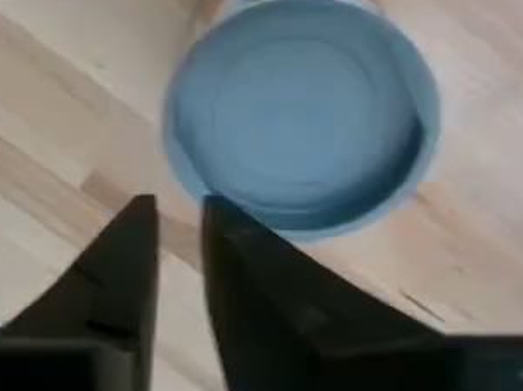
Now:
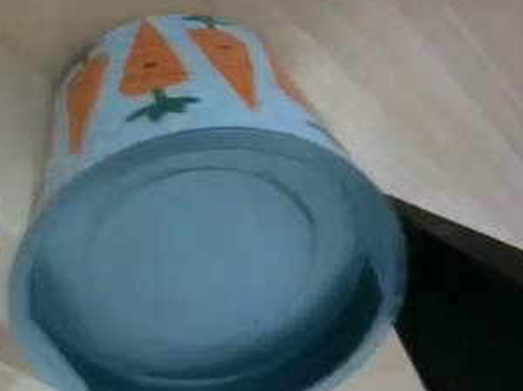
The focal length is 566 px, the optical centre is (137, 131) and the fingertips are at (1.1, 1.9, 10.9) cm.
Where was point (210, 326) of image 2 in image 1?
[302, 165]
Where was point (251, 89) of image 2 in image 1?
out of view
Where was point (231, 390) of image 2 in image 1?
[318, 215]
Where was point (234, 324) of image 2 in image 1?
[320, 163]
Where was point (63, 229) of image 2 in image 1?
[193, 80]
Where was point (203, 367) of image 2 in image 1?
[297, 198]
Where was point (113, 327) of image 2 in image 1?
[229, 162]
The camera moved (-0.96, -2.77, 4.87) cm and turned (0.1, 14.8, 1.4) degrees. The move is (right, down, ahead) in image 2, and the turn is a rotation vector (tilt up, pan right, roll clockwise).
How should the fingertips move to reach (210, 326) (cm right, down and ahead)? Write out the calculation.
Same point in image 1: (302, 165)
Lens distortion: small
Without the rotation = (302, 165) rotated by (-0.1, -14.8, -1.4) degrees = (152, 162)
Shift in y = 162 − 326 = -164 px
Pixels from centre = 162 − 131 = 31 px
Depth = (focal length × move down − pixels from centre × move ahead) ÷ shift = (566 × (-2.77) − 31 × 4.87) ÷ (-164) = (-1567.82 − 150.97) ÷ (-164) = -1718.79 ÷ (-164) = 10.5 cm
Right of the camera = (x − centre x) × depth ÷ focal length = (210 − 137) × 10.5 ÷ 566 = 1.4 cm
Down from the camera = (y − centre y) × depth ÷ focal length = (326 − 131) × 10.5 ÷ 566 = 3.6 cm
From the fingertips = (right, down, depth) − fingertips = (1.4, 3.6, 10.5) − (1.1, 1.9, 10.9) = (0.3, 1.7, -0.4) cm
Between the fingers? maybe
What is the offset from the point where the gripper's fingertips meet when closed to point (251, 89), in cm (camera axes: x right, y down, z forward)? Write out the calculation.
Same point in image 1: out of view, so can't triangulate
Depth by eye ≈ 9.5 cm
Right of the camera = (x − centre x) × depth ÷ focal length = (251 − 137) × 9.5 ÷ 566 = 1.9 cm
Down from the camera = (y − centre y) × depth ÷ focal length = (89 − 131) × 9.5 ÷ 566 = -0.7 cm
From the fingertips = (right, down, depth) − fingertips = (1.9, -0.7, 9.5) − (1.1, 1.9, 10.9) = (0.8, -2.6, -1.4) cm
Between the fingers? no
